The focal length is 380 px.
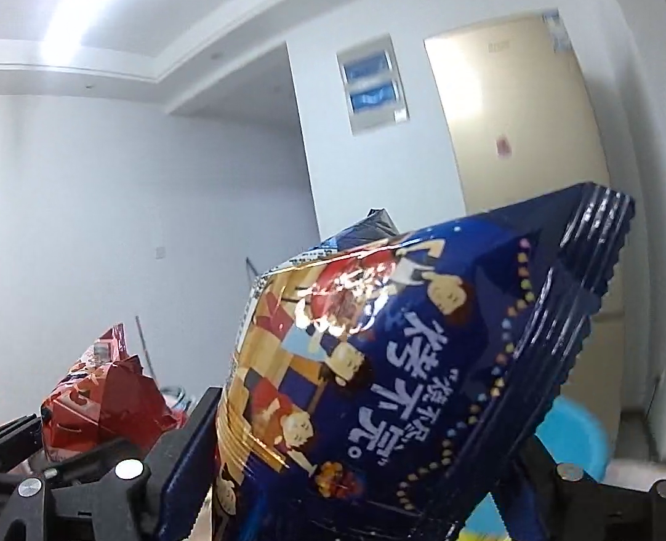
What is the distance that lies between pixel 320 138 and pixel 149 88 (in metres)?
1.443

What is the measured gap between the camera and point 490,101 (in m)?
1.097

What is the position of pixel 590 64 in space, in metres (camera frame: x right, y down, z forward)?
(1.171, -0.983, 1.255)

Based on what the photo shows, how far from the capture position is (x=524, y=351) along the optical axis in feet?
0.192

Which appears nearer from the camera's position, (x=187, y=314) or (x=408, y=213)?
(x=408, y=213)

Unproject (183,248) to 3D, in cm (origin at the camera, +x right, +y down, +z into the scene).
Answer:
(-117.4, -18.4, 280.4)

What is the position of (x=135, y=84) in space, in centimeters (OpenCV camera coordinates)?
(-140.0, -133.7, 218.4)

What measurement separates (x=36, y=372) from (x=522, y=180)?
263.5 centimetres

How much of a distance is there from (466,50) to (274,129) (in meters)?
3.009

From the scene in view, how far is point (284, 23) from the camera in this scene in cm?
193.0

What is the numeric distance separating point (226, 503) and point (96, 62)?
2718 mm

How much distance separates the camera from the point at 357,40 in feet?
5.928

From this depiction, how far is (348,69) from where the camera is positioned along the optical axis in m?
1.862

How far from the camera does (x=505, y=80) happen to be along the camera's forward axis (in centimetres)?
105.4

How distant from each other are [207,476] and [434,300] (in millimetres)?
74

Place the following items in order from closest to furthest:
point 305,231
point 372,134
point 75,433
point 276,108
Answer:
1. point 75,433
2. point 372,134
3. point 276,108
4. point 305,231

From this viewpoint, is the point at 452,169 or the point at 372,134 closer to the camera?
the point at 452,169

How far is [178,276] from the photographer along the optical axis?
275.8 cm

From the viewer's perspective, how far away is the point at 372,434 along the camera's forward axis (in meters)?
0.063

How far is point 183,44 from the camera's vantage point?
80.19 inches

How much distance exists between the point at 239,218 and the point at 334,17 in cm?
197.6

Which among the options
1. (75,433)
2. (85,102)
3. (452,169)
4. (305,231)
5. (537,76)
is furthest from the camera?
(305,231)

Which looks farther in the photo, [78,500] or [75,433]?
[75,433]
